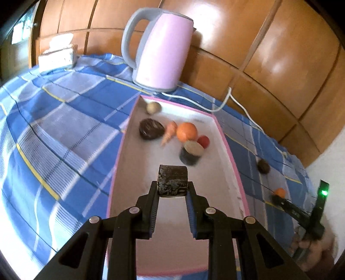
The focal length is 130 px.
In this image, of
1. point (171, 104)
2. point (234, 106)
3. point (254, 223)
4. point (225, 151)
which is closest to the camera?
point (254, 223)

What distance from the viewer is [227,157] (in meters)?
0.232

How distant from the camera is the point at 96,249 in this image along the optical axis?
4.2cm

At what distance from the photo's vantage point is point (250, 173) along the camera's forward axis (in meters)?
0.275

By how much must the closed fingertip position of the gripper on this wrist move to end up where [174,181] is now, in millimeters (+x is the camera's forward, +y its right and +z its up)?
(-27, 3, 10)

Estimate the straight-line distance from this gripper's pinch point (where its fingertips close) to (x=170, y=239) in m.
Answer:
0.074

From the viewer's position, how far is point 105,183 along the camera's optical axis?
0.153 m

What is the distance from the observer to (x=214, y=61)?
0.397 m

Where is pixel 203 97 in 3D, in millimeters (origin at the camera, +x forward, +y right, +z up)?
(428, 110, 184)

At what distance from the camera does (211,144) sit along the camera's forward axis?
0.272 metres

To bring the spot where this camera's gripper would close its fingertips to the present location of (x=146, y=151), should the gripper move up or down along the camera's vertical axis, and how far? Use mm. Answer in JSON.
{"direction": "up", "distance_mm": 33}

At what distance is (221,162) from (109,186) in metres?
0.201

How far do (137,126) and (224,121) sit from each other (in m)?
0.269

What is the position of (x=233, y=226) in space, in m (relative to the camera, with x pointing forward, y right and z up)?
(0.063, 0.037, -0.046)

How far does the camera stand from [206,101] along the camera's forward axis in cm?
41.9

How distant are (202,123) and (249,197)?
0.661 ft

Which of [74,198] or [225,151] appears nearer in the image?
[74,198]

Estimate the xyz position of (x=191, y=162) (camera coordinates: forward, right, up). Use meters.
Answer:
(0.211, 0.033, -0.021)

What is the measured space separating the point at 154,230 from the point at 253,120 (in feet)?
1.878

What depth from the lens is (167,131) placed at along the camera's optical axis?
0.231m

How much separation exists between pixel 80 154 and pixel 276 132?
28.48 inches

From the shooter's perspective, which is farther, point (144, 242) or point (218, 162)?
point (218, 162)

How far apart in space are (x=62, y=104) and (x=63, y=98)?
1.29 inches

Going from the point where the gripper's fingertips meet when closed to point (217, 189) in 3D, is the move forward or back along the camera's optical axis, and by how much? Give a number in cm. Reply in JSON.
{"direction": "forward", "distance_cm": 7.4}

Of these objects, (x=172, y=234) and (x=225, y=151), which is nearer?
(x=172, y=234)

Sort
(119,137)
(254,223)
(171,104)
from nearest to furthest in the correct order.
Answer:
(254,223), (119,137), (171,104)

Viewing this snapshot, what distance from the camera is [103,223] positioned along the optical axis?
64 mm
